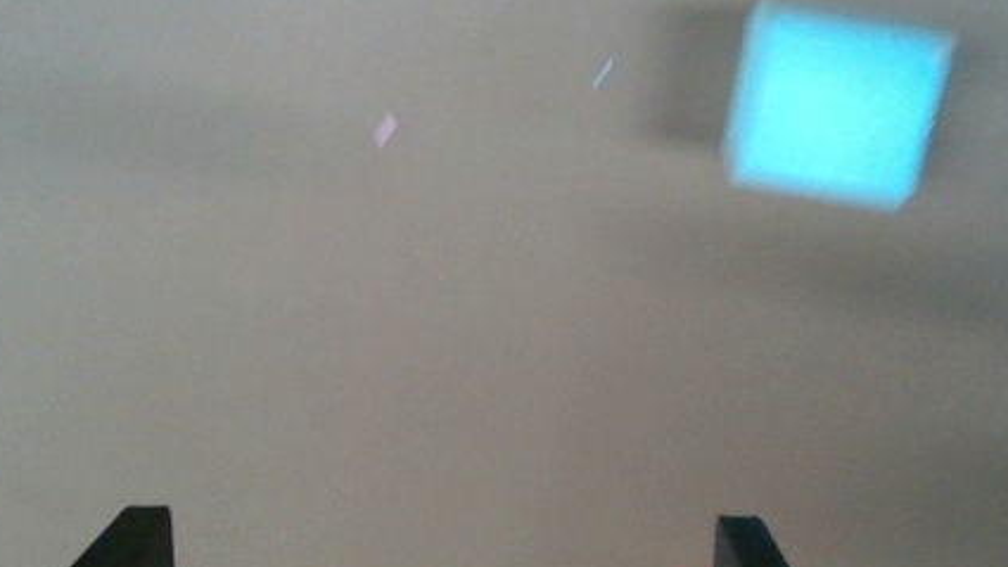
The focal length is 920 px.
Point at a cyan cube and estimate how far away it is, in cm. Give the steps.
Location: (836, 96)
Edges: (735, 88), (933, 125)
Size in pixels = sqrt((933 - 735)^2 + (125 - 88)^2) = 201 px
Actual size ≈ 7.0 cm
Distance from the camera = focal length * actual size / size in pixels = 920 * 7.0 / 201 = 32.0 cm
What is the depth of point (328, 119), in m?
0.419
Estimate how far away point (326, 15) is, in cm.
40.5
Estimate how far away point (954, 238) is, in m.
0.392
